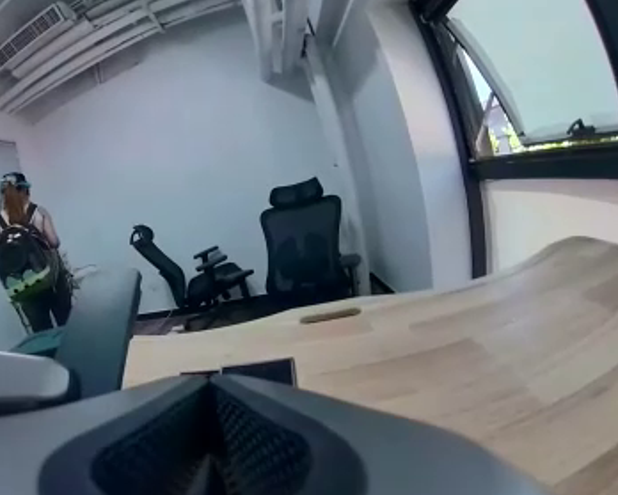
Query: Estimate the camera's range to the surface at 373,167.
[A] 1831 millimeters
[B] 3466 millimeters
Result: [A] 1831 millimeters
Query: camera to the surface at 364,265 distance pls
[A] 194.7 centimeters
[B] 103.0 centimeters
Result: [A] 194.7 centimeters
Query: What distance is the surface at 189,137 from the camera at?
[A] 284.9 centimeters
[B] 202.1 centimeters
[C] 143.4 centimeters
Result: [B] 202.1 centimeters
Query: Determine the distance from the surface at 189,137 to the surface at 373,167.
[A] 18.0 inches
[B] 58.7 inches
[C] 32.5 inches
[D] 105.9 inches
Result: [B] 58.7 inches
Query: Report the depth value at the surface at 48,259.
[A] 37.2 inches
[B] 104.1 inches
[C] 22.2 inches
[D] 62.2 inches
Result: [A] 37.2 inches
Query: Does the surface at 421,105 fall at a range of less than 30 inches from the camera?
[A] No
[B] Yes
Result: [A] No
